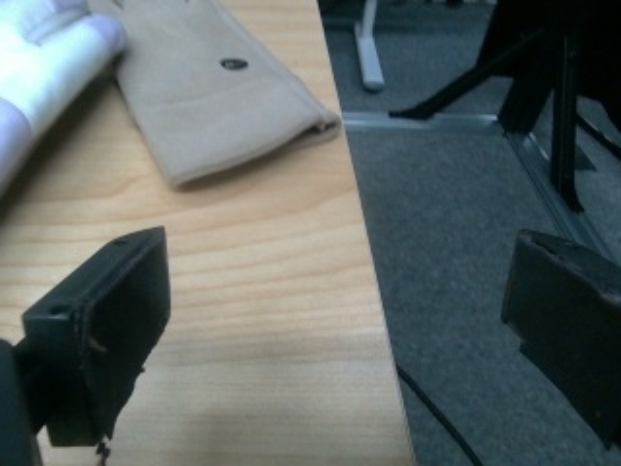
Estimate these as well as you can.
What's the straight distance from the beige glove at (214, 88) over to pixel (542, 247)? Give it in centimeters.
About 16.8 centimeters.
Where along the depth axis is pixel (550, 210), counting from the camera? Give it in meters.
About 1.103 meters.
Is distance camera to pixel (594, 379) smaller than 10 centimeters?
Yep.
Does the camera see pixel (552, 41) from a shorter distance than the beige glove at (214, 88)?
Nope.
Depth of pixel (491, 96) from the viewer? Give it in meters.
About 1.416 meters.
